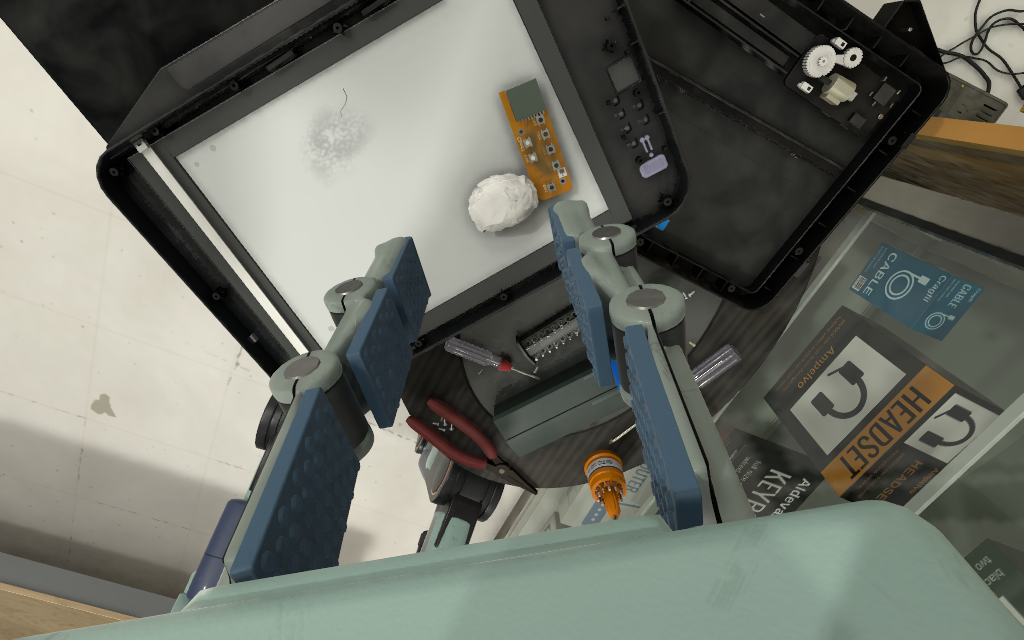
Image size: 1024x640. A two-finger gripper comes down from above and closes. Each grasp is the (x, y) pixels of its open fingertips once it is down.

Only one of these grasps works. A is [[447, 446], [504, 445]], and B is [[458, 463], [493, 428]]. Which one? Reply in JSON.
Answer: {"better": "B", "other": "finger_hits_object"}

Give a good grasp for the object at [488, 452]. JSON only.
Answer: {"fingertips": [[458, 466], [505, 439]]}

